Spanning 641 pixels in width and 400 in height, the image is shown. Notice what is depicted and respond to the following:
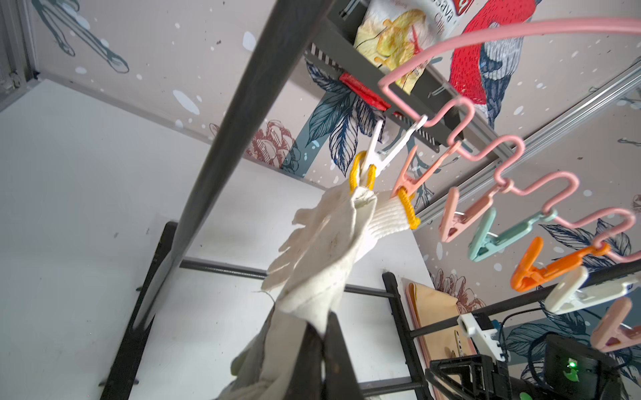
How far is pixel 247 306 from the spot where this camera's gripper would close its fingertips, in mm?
365

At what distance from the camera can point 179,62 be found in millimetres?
479

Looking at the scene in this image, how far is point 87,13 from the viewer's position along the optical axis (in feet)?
1.322

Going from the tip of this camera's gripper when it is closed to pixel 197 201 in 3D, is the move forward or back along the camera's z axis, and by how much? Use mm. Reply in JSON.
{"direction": "forward", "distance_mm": 26}

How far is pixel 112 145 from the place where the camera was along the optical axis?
0.425 meters

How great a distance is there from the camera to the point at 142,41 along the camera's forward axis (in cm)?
44.3

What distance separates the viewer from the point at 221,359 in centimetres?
34.4

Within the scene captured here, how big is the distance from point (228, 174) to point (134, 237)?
368mm

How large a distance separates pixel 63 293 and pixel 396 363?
0.617 meters

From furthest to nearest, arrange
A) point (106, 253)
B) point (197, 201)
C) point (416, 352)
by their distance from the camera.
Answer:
point (416, 352)
point (106, 253)
point (197, 201)

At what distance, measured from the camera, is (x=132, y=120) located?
47.9 centimetres

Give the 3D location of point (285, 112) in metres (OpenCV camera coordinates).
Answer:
(-0.090, -0.206, 0.600)

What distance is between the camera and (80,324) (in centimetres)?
28.0

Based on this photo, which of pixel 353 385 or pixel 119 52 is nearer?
pixel 353 385

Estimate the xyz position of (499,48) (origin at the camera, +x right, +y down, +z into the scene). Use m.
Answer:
(0.433, -0.331, 0.539)

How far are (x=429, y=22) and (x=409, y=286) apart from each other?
629mm

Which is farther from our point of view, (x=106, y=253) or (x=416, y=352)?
(x=416, y=352)

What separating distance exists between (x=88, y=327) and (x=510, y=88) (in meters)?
0.979

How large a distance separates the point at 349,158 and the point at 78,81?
671 mm

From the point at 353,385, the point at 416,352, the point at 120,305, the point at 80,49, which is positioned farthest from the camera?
the point at 416,352

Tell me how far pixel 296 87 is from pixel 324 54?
0.204m

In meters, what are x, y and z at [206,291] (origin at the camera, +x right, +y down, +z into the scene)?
(-0.191, 0.153, 0.382)

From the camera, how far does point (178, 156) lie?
49.7 cm

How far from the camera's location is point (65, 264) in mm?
301

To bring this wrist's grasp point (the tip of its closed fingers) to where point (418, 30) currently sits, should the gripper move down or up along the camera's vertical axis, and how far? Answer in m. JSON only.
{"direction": "up", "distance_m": 0.297}

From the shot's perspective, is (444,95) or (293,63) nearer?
(293,63)

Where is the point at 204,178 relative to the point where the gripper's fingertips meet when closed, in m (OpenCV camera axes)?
(-0.057, -0.058, 0.016)
